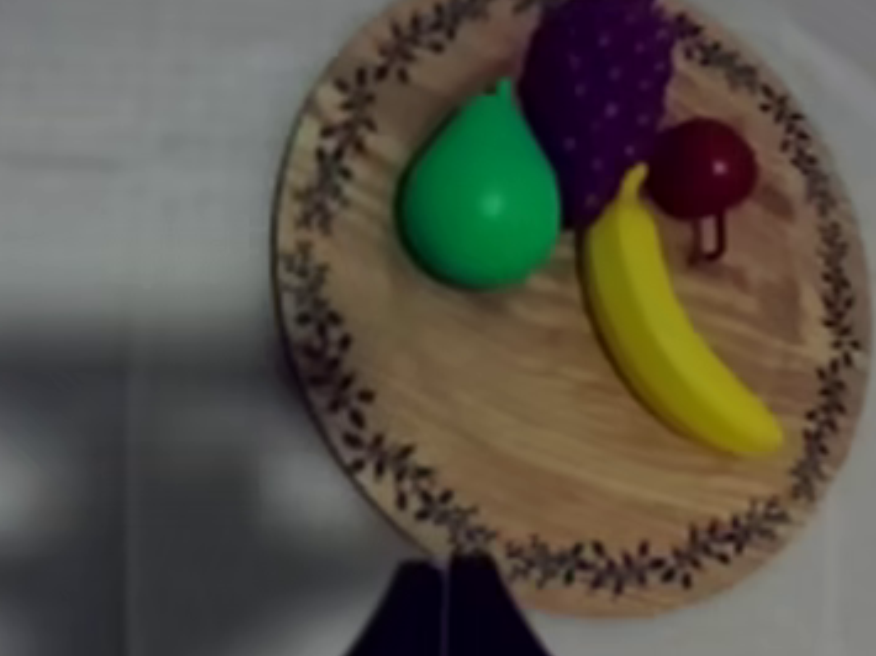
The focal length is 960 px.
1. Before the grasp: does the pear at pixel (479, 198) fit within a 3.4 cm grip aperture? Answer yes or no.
No
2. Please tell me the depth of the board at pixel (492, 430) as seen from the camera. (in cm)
40 cm
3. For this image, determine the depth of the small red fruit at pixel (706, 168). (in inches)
16 in
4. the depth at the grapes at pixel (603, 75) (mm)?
392 mm
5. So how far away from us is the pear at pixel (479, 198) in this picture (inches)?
14 in
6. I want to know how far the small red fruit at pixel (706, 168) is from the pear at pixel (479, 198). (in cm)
12 cm
